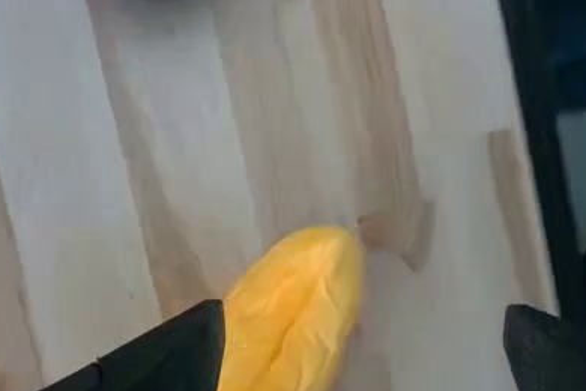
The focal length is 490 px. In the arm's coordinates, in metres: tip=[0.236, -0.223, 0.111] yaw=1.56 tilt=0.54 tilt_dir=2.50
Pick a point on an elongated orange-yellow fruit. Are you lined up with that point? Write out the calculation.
Elongated orange-yellow fruit: pixel (277, 357)
Where the gripper would land: (300, 307)
Offset right in the picture ≈ -0.008 m
Offset up in the picture ≈ -0.016 m
Picture right, in the arm's axes = (cos(yaw), sin(yaw)) = (cos(1.56), sin(1.56)) = (0.011, 1.000)
Picture up, in the arm's axes = (-sin(yaw), cos(yaw)) = (-1.000, 0.011)
Move = offset right * picture right + offset up * picture up = -0.008 * (0.011, 1.000) + (-0.016) * (-1.000, 0.011) = (0.016, -0.008) m
Goal = tip + move = (0.236, -0.223) + (0.016, -0.008) = (0.252, -0.231) m
Length of the move = sqrt(0.016^2 + (-0.008)^2) = 0.018 m
Lined up (within 0.02 m)? 0.018 < 0.02, so yes
